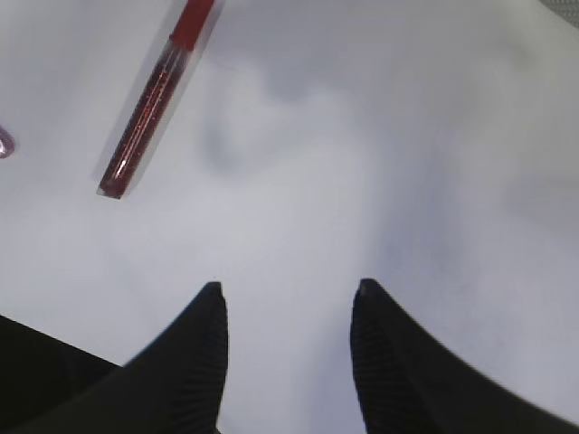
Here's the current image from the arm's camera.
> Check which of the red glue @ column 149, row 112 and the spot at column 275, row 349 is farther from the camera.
the spot at column 275, row 349
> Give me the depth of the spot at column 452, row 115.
around 10.2 inches
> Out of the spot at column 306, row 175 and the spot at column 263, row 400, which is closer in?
the spot at column 306, row 175
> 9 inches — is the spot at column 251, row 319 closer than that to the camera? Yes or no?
no
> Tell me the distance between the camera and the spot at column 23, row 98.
around 10.1 inches
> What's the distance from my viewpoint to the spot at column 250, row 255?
around 11.2 inches
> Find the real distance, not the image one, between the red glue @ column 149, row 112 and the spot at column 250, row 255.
around 4.1 inches
